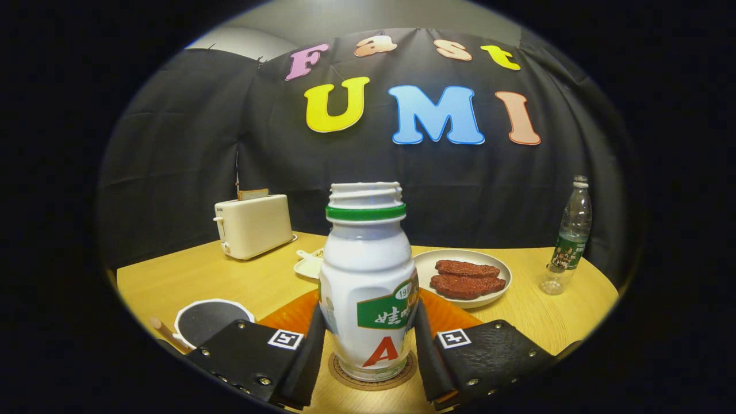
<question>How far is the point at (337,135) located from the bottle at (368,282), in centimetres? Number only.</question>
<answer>80.8</answer>
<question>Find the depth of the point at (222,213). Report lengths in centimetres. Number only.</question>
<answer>37.4</answer>
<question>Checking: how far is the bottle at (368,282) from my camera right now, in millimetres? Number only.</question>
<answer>83</answer>
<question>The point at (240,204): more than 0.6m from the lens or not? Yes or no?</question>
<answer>No.</answer>
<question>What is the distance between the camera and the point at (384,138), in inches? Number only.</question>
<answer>26.7</answer>
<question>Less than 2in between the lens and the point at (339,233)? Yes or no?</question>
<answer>No.</answer>
